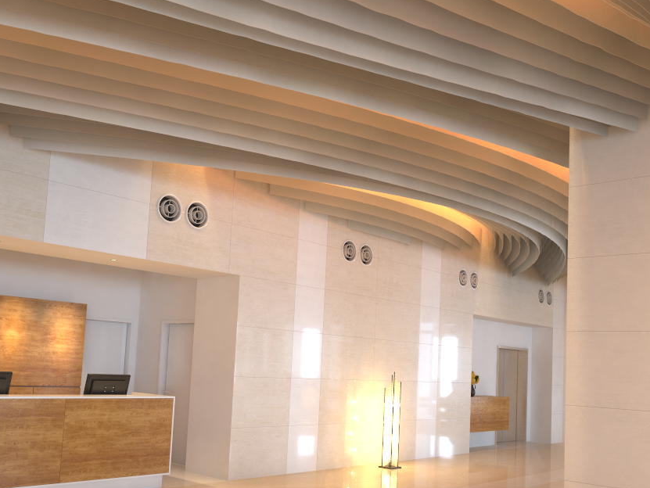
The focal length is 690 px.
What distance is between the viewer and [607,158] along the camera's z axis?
19.3 feet

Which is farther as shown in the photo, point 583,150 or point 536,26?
point 583,150

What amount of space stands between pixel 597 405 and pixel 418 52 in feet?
10.3

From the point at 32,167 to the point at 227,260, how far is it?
2610 millimetres

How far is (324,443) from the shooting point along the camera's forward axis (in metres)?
9.80

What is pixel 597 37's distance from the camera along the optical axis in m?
5.07

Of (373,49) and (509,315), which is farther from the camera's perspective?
(509,315)

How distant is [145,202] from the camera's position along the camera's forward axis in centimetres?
801

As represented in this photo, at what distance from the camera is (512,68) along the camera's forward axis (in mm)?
5077

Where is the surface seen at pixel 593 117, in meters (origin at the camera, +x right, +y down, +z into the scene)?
(2.10, -0.98, 5.53)

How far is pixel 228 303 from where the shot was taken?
9011 mm

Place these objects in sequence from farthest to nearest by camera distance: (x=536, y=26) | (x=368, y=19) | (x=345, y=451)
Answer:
(x=345, y=451), (x=536, y=26), (x=368, y=19)

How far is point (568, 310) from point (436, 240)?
20.6ft

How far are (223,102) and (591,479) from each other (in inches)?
176

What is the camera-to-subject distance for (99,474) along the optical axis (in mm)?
7241

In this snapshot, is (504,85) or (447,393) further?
(447,393)

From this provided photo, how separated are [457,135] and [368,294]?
159 inches

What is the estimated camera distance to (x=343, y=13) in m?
4.46

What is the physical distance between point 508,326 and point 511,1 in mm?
11340

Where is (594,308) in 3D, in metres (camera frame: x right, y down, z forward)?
(2.24, 0.54, 5.73)

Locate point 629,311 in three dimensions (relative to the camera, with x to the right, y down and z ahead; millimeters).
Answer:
(2447, 543, 5533)

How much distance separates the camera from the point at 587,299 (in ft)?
19.0

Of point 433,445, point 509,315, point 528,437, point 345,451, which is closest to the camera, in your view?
point 345,451
